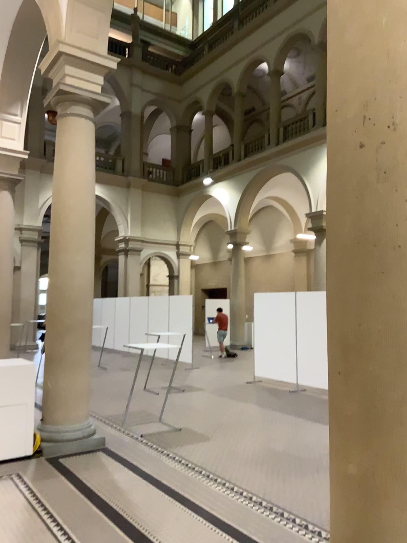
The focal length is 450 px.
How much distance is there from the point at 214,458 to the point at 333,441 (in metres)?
3.02

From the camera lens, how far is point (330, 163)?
6.72ft

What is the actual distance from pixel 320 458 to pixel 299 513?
1249 mm

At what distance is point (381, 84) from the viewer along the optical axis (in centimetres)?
187

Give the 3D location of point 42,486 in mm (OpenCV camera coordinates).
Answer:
(-1388, 1906, 3928)

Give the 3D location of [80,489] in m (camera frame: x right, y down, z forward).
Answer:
(-1.04, 1.91, 3.86)

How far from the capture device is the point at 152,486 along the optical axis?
3.98m

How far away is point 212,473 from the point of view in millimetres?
4273

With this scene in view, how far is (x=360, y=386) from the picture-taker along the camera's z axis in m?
1.84

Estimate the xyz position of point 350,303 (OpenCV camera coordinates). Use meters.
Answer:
(0.62, 0.16, 1.92)

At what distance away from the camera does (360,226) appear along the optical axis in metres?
1.89

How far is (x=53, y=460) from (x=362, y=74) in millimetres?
4391

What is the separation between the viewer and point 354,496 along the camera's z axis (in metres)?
1.83

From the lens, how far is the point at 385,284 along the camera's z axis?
1.76m

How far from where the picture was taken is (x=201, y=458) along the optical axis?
4.66 metres
